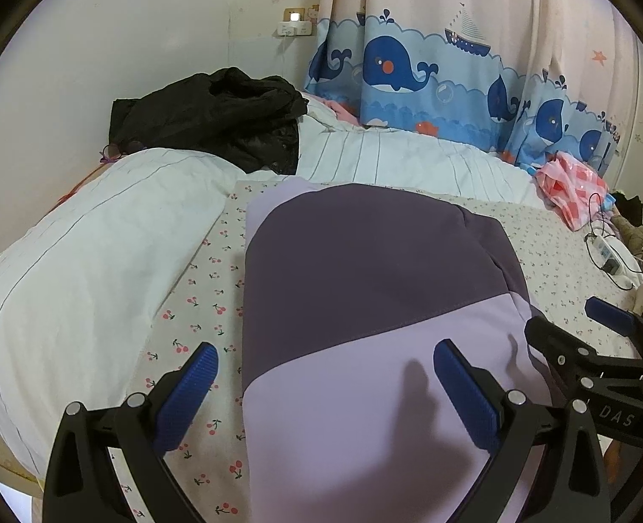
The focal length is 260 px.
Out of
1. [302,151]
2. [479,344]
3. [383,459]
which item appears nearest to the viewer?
[383,459]

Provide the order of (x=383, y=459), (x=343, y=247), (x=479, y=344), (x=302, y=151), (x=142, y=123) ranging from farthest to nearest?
(x=302, y=151) > (x=142, y=123) > (x=343, y=247) > (x=479, y=344) > (x=383, y=459)

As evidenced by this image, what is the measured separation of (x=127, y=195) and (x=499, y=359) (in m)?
0.485

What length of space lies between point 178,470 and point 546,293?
62.6 cm

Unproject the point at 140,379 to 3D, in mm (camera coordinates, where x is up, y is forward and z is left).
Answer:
(-121, 210, 192)

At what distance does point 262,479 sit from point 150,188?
43.1 centimetres

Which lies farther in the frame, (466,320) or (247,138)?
(247,138)

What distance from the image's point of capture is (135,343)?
22.8 centimetres

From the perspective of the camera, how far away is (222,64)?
92.0 centimetres

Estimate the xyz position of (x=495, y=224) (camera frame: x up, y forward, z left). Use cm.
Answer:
(4.0, 22.8, -17.9)

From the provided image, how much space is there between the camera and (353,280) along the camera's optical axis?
171 millimetres

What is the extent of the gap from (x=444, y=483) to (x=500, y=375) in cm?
7.3

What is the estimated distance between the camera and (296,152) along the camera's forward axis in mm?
690

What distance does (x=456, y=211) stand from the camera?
0.739 feet

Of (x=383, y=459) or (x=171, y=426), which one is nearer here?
(x=171, y=426)

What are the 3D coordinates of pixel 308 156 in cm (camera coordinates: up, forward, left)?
(30.3, 72.5, 3.9)

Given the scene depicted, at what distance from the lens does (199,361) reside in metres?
0.092

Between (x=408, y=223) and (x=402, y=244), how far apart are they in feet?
0.085

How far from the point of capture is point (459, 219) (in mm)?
217

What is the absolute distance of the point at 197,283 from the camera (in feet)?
1.099

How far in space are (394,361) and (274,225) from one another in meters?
0.157

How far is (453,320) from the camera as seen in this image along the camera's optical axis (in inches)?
5.64

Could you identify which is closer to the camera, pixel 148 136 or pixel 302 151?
pixel 148 136
